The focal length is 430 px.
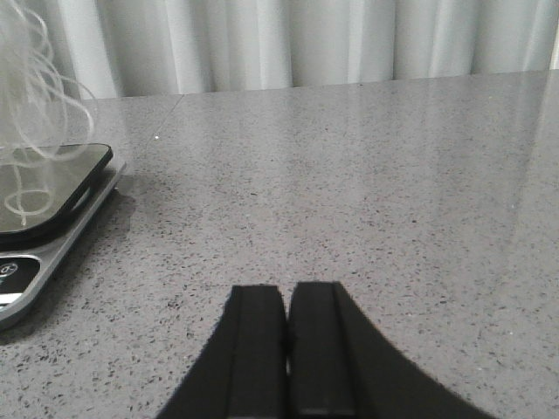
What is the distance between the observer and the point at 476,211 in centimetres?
31.2

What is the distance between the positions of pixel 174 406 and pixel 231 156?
14.84 inches

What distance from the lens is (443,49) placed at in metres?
0.668

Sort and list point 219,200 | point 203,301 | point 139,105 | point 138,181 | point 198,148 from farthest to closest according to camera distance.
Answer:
point 139,105, point 198,148, point 138,181, point 219,200, point 203,301

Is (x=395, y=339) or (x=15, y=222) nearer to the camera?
(x=395, y=339)

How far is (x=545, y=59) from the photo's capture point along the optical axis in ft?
2.200

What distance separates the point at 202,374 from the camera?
0.073m

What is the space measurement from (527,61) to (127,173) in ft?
2.048

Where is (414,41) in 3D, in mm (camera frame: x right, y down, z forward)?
(213, -245, 671)

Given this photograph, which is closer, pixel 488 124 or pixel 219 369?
pixel 219 369

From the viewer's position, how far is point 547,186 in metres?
0.339

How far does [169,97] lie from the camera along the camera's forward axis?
670 millimetres

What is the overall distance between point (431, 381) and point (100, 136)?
51.7 cm

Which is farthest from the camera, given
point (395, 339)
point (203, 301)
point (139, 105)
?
point (139, 105)

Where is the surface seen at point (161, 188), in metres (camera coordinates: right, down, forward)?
(-0.101, -0.009, 0.376)

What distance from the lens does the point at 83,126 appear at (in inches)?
21.93

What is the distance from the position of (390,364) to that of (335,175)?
1.030ft

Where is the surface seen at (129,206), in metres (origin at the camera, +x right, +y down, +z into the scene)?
(-0.119, 0.006, 0.349)

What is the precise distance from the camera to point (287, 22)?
0.651 metres

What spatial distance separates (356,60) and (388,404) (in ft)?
2.202

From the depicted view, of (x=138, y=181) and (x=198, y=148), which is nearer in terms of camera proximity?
(x=138, y=181)

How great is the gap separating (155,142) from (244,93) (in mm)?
223

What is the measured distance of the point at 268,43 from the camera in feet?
2.155
